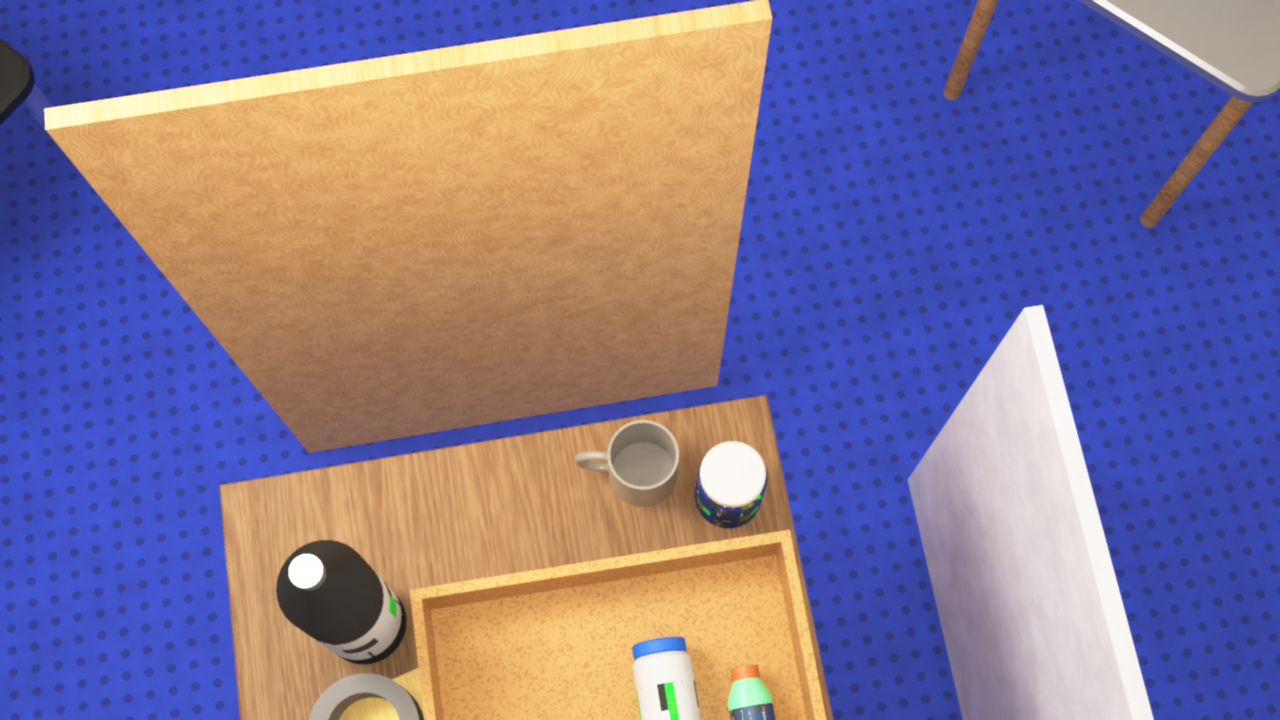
What's the distance to the bottle near 749,695 from the camera position in metres? Leave out the unit. 1.60
How far away from the viewer does the jar near 730,484 sit in metres? Leave out the unit. 1.60
I want to know how far the mug near 638,463 is from the camera. Report lengths in metres. Leave out the unit. 1.72
how far away is the bottle near 749,695 from the surface at 391,649
Report lengths in metres. Leave out the unit. 0.38
Distance between the mug near 638,463 and the jar near 730,484 please
Report lengths in metres. Leave out the unit. 0.15
